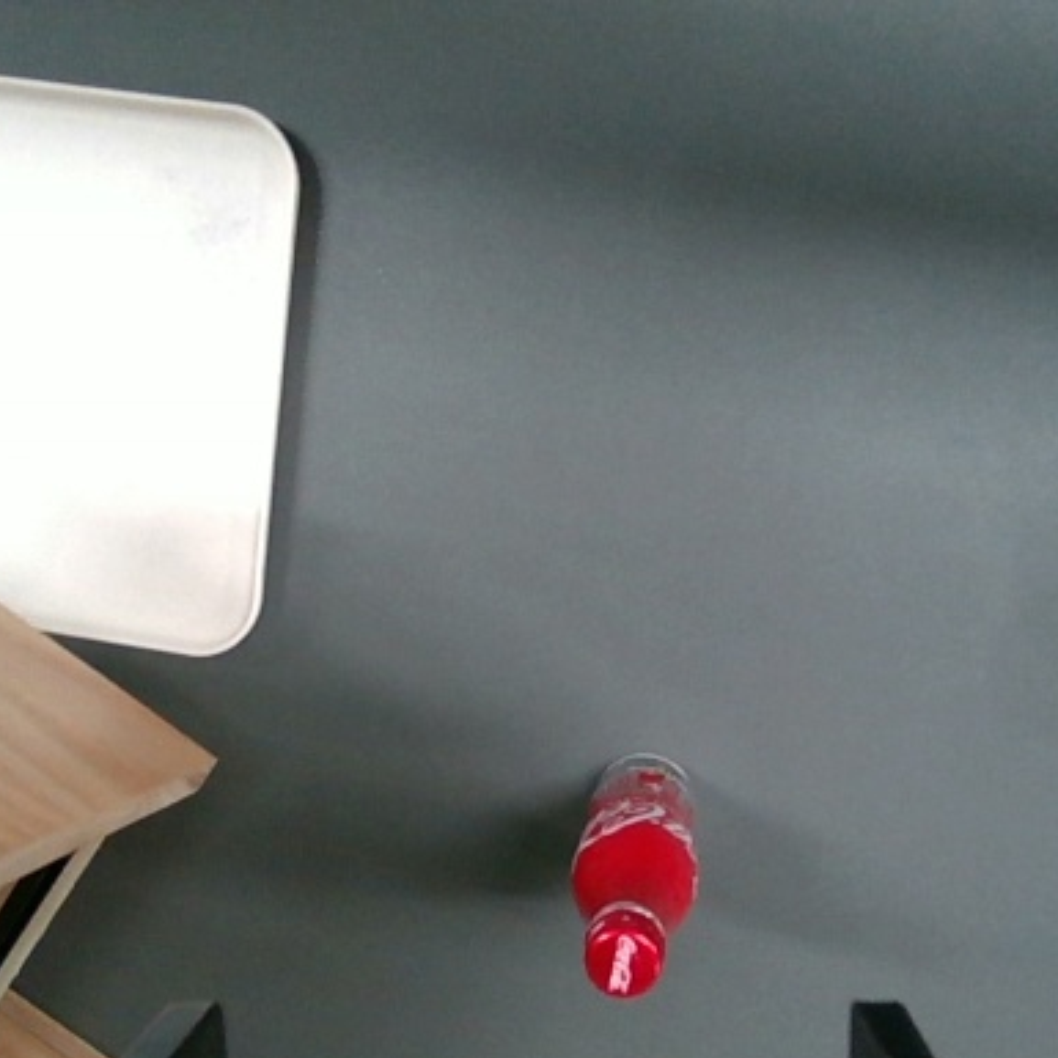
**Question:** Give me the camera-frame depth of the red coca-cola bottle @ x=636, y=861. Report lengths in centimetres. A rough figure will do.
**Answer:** 41 centimetres

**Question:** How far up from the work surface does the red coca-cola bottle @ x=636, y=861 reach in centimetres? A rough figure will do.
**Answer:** 19 centimetres

